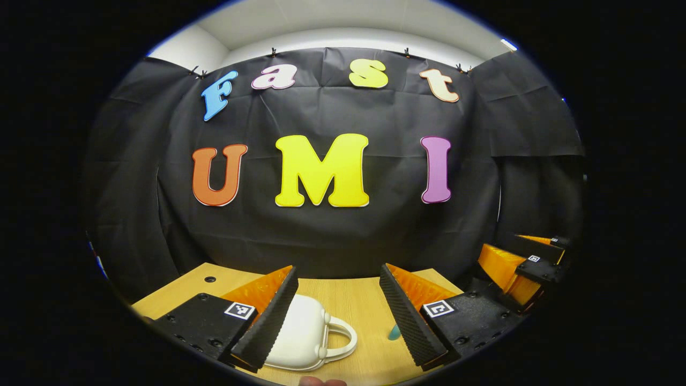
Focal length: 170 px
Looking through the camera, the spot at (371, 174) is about 606 mm away.
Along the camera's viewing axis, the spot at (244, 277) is 542 mm out.
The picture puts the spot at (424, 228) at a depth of 636 mm.
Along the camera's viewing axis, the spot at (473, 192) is 636 mm out.
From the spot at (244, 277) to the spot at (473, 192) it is 1093 mm.
